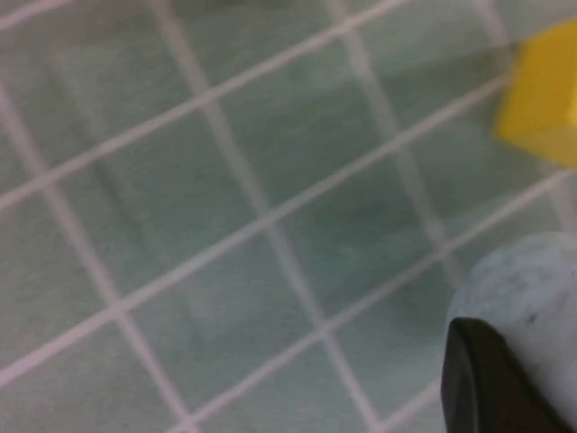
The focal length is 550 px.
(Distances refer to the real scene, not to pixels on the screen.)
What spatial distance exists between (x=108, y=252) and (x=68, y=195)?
2.2 centimetres

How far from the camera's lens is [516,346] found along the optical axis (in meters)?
0.103

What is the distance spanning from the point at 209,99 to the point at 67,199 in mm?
57

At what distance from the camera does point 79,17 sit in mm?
176

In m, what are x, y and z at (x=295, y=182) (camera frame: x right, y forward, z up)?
(0.002, 0.198, 0.014)

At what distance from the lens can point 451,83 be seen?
0.712 ft

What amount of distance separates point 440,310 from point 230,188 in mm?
94

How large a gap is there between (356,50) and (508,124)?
2.53 inches

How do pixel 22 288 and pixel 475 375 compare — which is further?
pixel 22 288

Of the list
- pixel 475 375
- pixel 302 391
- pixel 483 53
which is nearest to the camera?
pixel 475 375

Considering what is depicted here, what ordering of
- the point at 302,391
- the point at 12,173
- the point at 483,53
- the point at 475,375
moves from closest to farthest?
the point at 475,375 → the point at 12,173 → the point at 302,391 → the point at 483,53

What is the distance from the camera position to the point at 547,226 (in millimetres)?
229

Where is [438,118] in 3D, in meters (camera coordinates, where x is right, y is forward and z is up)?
(0.058, 0.215, 0.041)

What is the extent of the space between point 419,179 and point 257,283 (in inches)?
2.95

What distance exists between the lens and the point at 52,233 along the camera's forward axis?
0.174 m

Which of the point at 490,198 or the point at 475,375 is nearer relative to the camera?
the point at 475,375

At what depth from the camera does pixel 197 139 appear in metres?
0.188

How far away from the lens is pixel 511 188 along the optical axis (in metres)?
0.225

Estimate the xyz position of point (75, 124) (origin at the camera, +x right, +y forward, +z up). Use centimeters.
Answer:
(-6.8, 17.6, 3.1)

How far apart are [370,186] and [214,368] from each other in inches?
3.44

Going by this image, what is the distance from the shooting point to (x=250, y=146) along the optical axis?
0.193m

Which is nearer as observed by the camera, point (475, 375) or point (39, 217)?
point (475, 375)

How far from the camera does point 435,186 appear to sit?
215 mm
